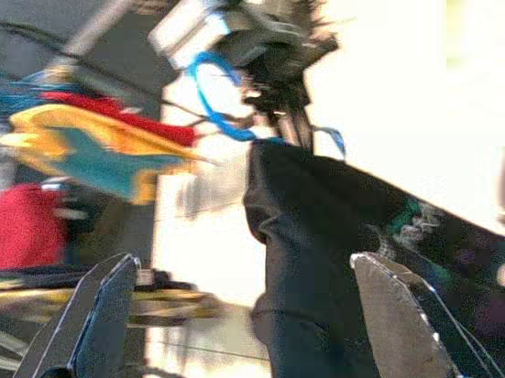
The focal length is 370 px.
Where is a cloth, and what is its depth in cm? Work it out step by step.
Pixel: (108, 107)
Edges: (55, 91), (194, 138)
Span in the image = √((194 - 55)² + (138 - 91)²) = 147 px
Actual span ≈ 40.6 cm
Depth = focal length × actual span / span in the image = 370 × 40.6 / 147 = 102.2 cm
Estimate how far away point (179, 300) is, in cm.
98.3
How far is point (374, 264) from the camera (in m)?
0.099
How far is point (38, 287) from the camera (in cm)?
85.5
